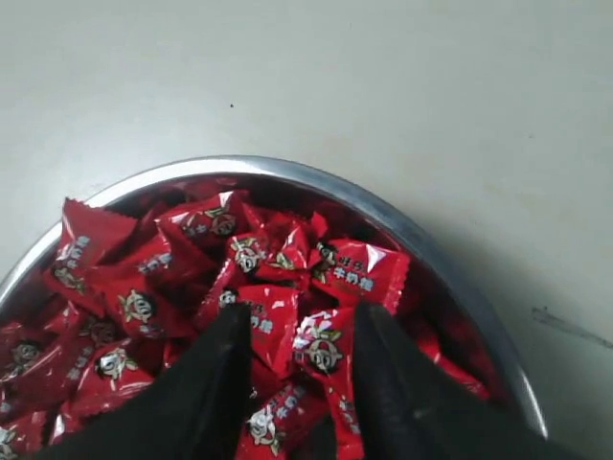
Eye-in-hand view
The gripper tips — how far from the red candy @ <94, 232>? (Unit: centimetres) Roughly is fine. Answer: Approximately 11 centimetres.
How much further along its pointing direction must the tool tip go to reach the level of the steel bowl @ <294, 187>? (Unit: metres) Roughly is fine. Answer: About 0.06 metres along the axis.
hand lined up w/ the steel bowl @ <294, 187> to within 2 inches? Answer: Yes.
